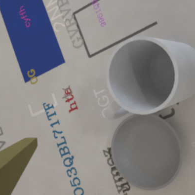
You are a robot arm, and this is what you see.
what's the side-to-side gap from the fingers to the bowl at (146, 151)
1.3 cm left or so.
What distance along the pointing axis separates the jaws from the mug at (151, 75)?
Approx. 25.6 cm.
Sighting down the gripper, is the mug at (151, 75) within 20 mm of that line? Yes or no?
no
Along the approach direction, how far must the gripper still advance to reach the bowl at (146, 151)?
24.0 cm along the approach axis.
